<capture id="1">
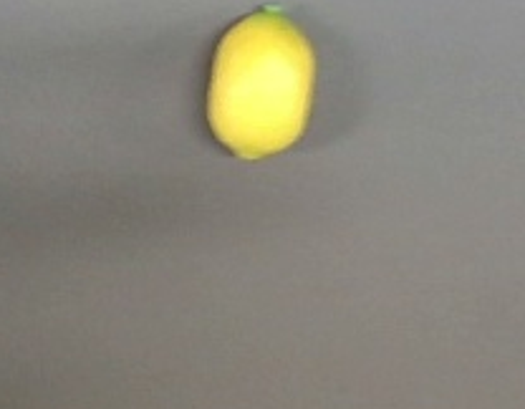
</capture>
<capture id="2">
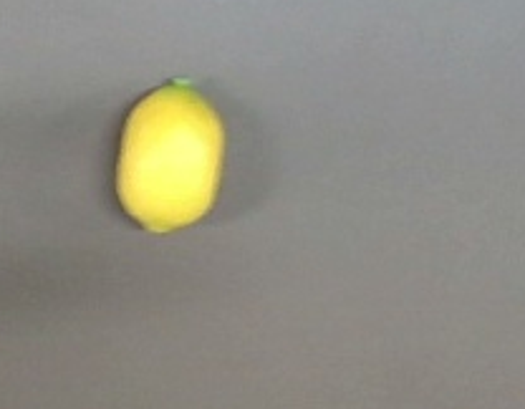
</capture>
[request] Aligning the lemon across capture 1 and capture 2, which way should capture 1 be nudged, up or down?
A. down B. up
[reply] A. down
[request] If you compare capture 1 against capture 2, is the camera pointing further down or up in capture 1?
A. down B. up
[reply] A. down
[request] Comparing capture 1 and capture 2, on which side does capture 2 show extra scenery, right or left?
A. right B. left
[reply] A. right
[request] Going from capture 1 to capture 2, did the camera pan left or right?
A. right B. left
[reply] A. right
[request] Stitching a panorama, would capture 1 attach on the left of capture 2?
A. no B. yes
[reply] B. yes
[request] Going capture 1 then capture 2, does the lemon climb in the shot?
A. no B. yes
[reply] A. no
